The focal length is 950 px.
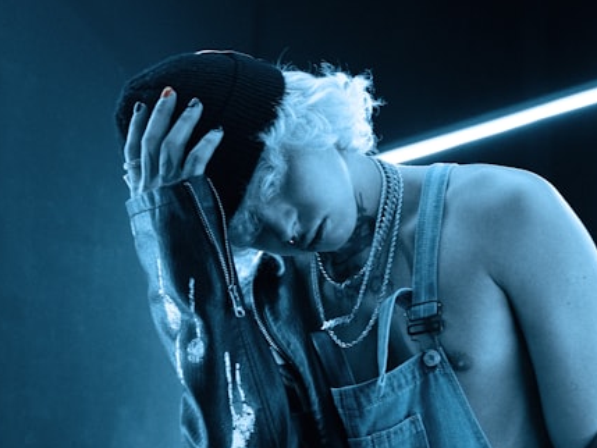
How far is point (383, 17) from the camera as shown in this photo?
2662 mm

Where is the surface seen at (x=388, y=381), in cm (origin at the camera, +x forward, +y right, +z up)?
(123, 12, -21)

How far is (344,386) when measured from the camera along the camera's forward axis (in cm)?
129

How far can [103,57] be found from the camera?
2.00 metres

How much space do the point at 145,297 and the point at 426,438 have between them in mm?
938

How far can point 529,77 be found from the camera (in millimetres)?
2764

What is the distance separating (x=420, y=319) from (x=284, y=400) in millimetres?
208

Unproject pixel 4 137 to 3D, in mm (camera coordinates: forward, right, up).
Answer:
(1705, -498, 147)

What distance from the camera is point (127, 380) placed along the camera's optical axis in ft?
6.22

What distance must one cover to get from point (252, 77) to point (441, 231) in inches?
12.6

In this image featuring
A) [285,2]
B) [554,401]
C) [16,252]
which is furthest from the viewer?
[285,2]

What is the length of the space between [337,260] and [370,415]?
25 cm

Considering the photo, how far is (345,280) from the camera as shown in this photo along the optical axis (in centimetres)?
137

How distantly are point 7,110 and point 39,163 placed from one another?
0.11 meters

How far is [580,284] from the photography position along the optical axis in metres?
1.12

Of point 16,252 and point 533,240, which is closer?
point 533,240

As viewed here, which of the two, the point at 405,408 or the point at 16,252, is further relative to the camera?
the point at 16,252

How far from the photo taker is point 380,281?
1.32 m

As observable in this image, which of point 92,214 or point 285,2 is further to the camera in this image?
point 285,2

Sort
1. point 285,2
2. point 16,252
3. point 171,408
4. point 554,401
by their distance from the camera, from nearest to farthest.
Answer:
point 554,401 → point 16,252 → point 171,408 → point 285,2

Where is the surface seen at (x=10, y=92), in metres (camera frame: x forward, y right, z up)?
(1.73, -0.50, 0.23)

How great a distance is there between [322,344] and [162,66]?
434 mm

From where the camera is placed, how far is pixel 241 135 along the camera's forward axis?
4.12 feet
